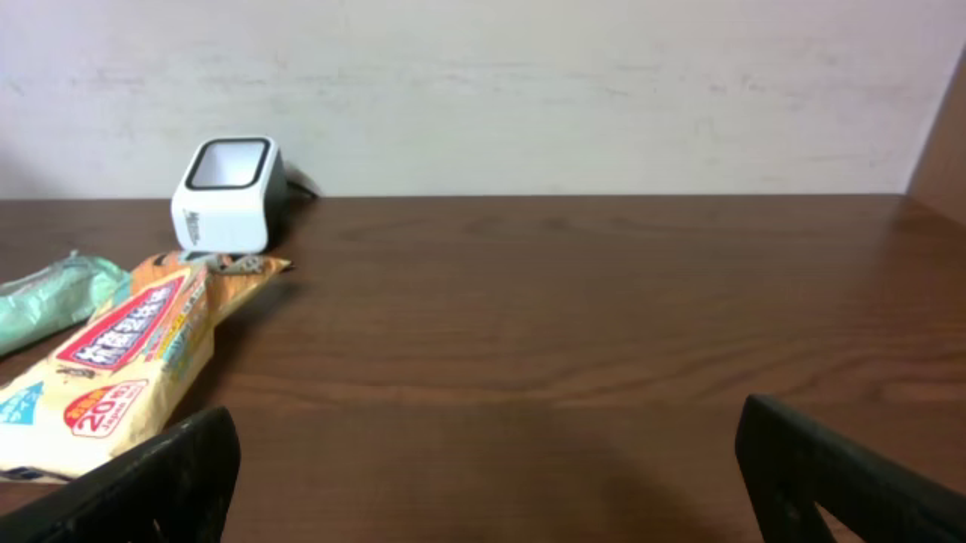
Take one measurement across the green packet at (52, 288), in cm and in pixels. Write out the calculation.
True size ≈ 4.8 cm
Edges: (44, 269), (69, 324)
Size in pixels = √((69 - 44)² + (324 - 269)²) = 60 px
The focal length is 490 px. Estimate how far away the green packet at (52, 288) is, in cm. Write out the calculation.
Distance from the camera = focal length · true size / size in pixels = 490 · 4.8 / 60 = 39.2 cm
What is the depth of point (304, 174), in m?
0.594
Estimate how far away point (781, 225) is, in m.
0.530
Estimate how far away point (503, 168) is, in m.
0.591
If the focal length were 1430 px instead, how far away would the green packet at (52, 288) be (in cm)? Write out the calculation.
Distance from the camera = focal length · true size / size in pixels = 1430 · 4.8 / 60 = 114.4 cm
